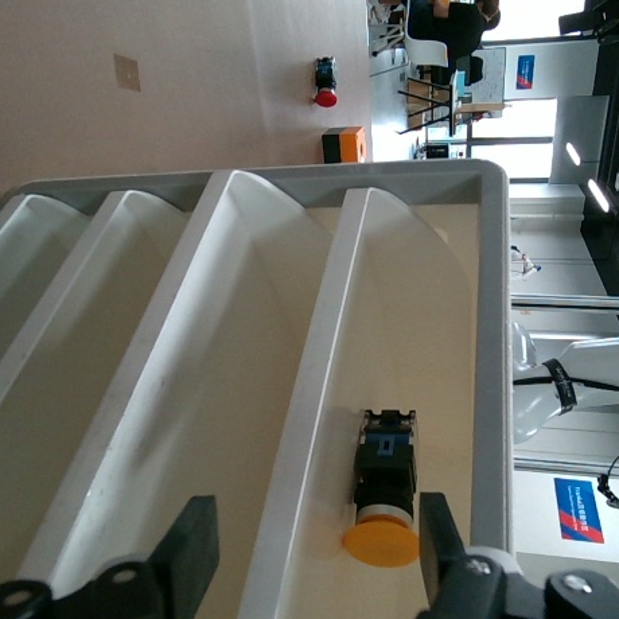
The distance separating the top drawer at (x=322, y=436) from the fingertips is 3.3 cm.
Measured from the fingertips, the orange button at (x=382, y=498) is 6.4 cm away.
